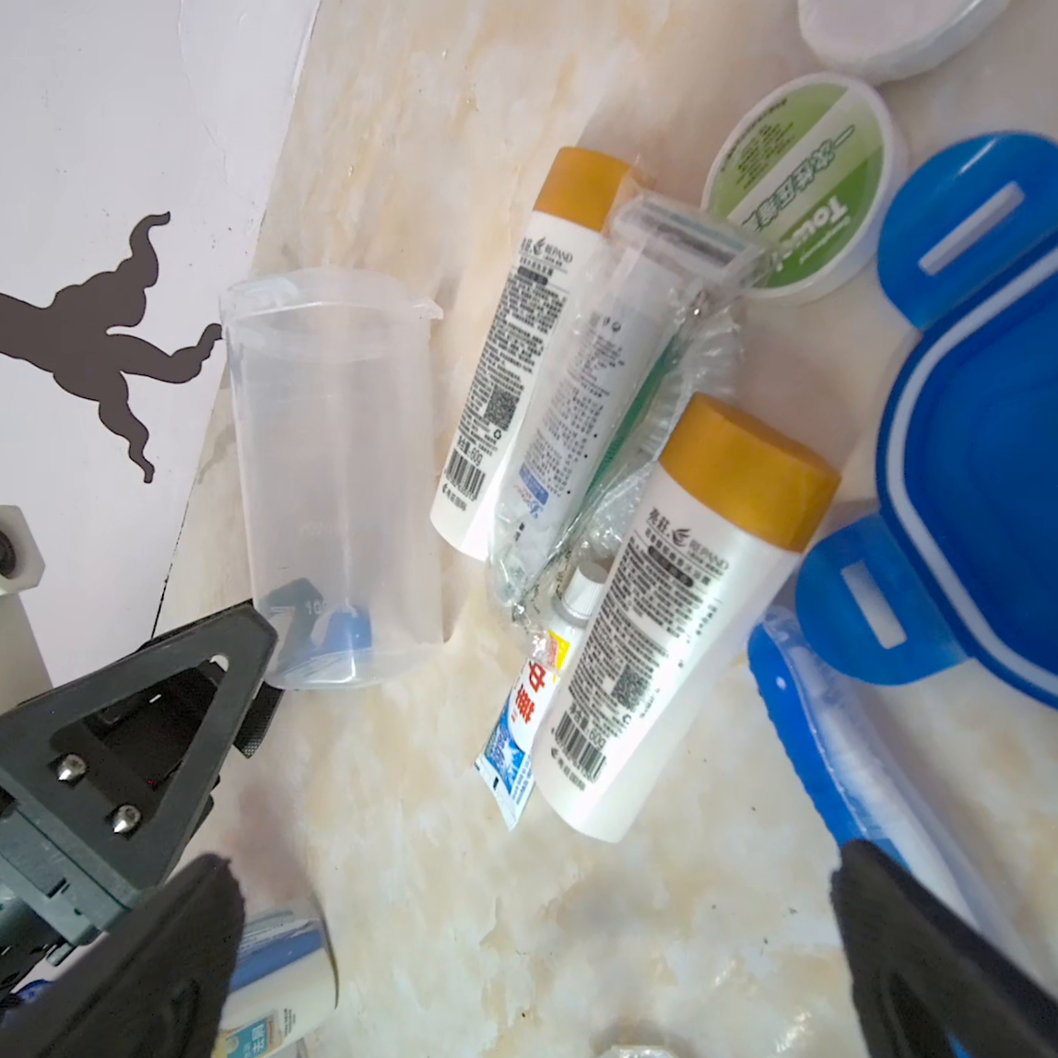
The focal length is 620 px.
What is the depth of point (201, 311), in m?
0.489
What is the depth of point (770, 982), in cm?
16.7
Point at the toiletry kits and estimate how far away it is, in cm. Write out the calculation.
Location: (667, 612)
Endpoints: (557, 813), (774, 430)
Apparent size = sqrt((774 - 557)^2 + (813 - 430)^2) = 440 px
Real size ≈ 12.3 cm
Depth = focal length * real size / apparent size = 620 * 12.3 / 440 = 17.3 cm
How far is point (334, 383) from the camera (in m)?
0.251
